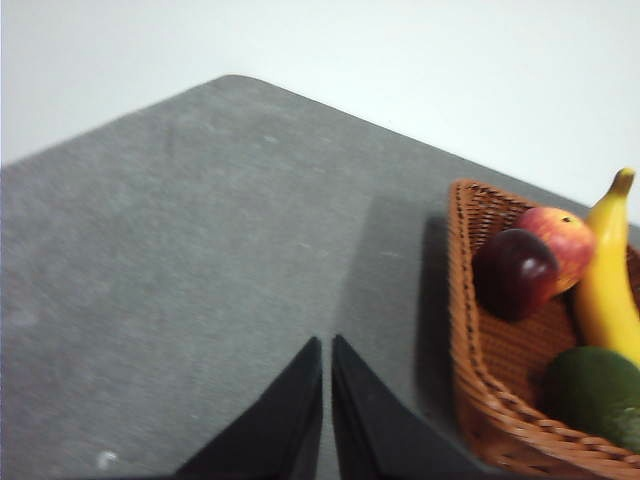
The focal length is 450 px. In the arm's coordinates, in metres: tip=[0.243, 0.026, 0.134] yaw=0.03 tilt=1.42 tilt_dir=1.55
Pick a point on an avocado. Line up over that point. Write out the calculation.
Avocado: pixel (595, 395)
Going straight down, the gripper lands: below the picture
Gap right in the picture ≈ 0.168 m
Gap up in the picture ≈ 0.080 m
Picture right, in the arm's axes = (cos(yaw), sin(yaw)) = (cos(0.03), sin(0.03)) = (1.000, 0.030)
Picture up, in the arm's axes = (-sin(yaw), cos(yaw)) = (-0.030, 1.000)
Move = gap right × picture right + gap up × picture up = 0.168 × (1.000, 0.030) + 0.080 × (-0.030, 1.000) = (0.166, 0.085) m
New position = tip + move = (0.243, 0.026) + (0.166, 0.085) = (0.409, 0.111) m
Distance to move = √(0.166² + 0.085²) = 0.186 m
Lined up already (within 0.02 m)? 0.186 ≥ 0.02, so no
